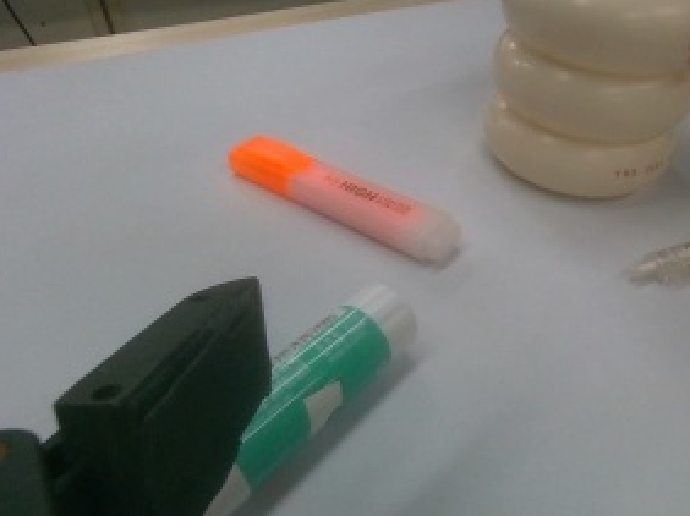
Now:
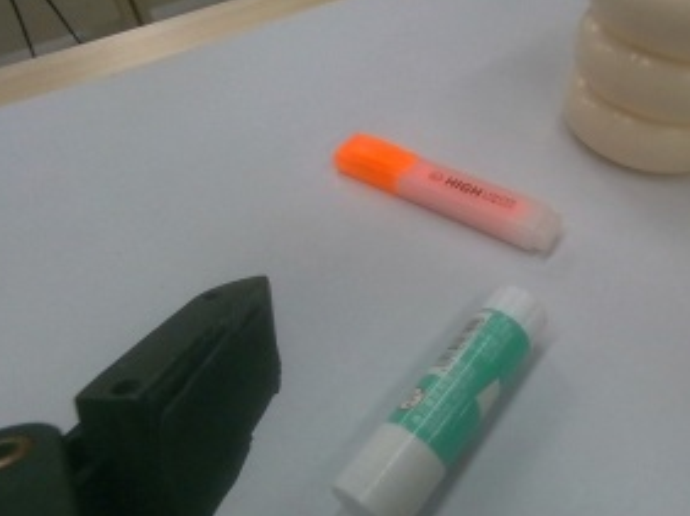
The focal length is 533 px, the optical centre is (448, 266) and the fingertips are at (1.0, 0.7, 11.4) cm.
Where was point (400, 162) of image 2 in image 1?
[296, 164]
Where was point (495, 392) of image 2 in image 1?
[336, 397]
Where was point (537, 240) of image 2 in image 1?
[429, 249]
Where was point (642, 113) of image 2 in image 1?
[561, 131]
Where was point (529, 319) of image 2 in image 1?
[391, 320]
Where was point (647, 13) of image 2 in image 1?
[560, 22]
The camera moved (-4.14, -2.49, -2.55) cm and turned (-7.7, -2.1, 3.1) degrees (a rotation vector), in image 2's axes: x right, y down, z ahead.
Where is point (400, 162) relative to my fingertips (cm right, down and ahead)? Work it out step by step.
Match in image 1: (296, 164)
Lens distortion: small
Without the rotation = (296, 164) rotated by (7.7, 2.1, -3.1) degrees = (305, 97)
Shift in x = 305 − 400 = -95 px
Pixels from centre = 305 − 448 = -143 px
Depth = (focal length × move right − pixels from centre × move ahead) / shift = (533 × (-4.14) − (-143) × (-2.55)) / (-95) = (-2206.62 − 364.65) / (-95) = -2571.27 / (-95) = 27.1 cm
Right of the camera = (x − centre x) × depth / focal length = (400 − 448) × 27.1 / 533 = -2.4 cm
Down from the camera = (y − centre y) × depth / focal length = (162 − 266) × 27.1 / 533 = -5.3 cm
From the fingertips = (right, down, depth) − fingertips = (-2.4, -5.3, 27.1) − (1.0, 0.7, 11.4) = (-3.4, -6.0, 15.7) cm
Is that point where the fingertips would close? no
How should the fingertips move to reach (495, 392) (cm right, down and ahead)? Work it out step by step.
Match in image 1: (336, 397)
Lens distortion: small
Without the rotation = (336, 397) rotated by (7.7, 2.1, -3.1) degrees = (364, 328)
Shift in x = 364 − 495 = -131 px
Pixels from centre = 364 − 448 = -84 px
Depth = (focal length × move right − pixels from centre × move ahead) / shift = (533 × (-4.14) − (-84) × (-2.55)) / (-131) = (-2206.62 − 214.2) / (-131) = -2420.82 / (-131) = 18.5 cm
Right of the camera = (x − centre x) × depth / focal length = (495 − 448) × 18.5 / 533 = 1.6 cm
Down from the camera = (y − centre y) × depth / focal length = (392 − 266) × 18.5 / 533 = 4.4 cm
From the fingertips = (right, down, depth) − fingertips = (1.6, 4.4, 18.5) − (1.0, 0.7, 11.4) = (0.6, 3.7, 7.1) cm
Is that point where the fingertips would close? no
